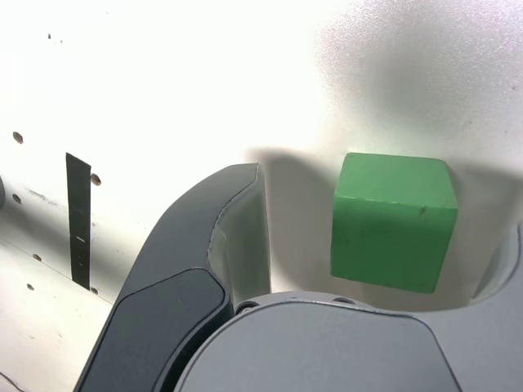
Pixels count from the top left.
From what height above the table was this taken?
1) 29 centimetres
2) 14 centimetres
2) 14 centimetres
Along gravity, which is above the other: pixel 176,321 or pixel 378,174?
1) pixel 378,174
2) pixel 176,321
2) pixel 176,321
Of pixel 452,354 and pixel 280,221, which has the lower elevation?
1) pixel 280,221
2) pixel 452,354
1) pixel 280,221
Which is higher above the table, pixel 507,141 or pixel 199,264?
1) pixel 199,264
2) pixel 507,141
1) pixel 199,264
